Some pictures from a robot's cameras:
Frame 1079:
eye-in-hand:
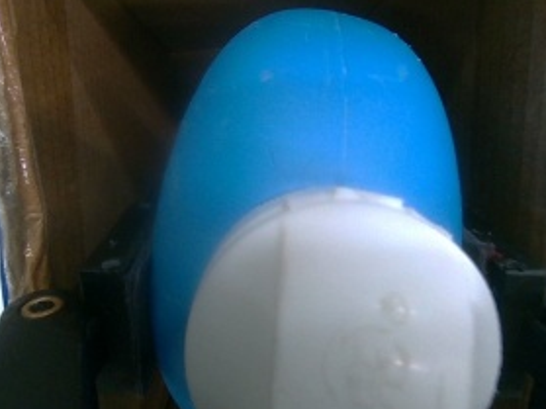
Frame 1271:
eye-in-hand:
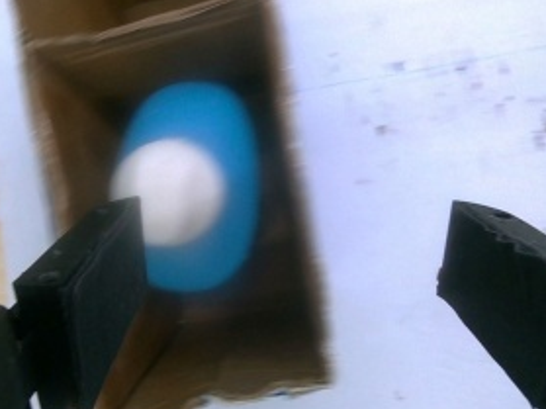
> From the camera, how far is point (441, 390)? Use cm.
That's 32.6 cm.
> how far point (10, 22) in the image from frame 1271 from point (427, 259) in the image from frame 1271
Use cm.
37.9 cm or so.
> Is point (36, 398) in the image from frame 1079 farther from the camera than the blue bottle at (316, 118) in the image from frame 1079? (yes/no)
no
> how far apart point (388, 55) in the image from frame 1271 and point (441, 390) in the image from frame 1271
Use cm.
My estimate is 25.7 cm.
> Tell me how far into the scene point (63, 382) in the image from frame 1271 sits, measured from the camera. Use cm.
Depth: 6.9 cm.
